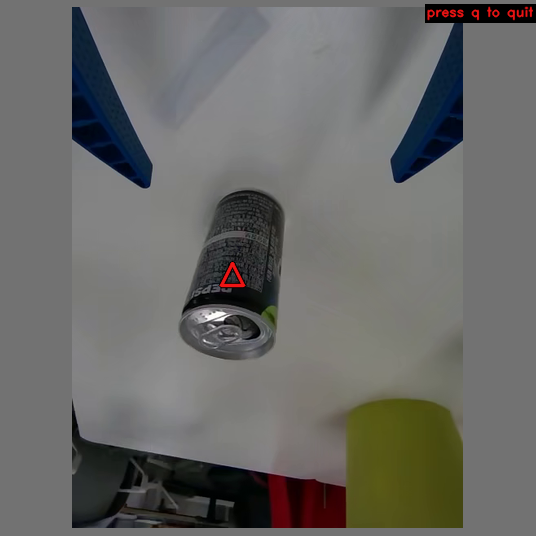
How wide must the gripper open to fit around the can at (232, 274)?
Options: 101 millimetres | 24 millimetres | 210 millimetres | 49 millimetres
49 millimetres
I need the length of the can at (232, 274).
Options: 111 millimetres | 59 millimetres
111 millimetres
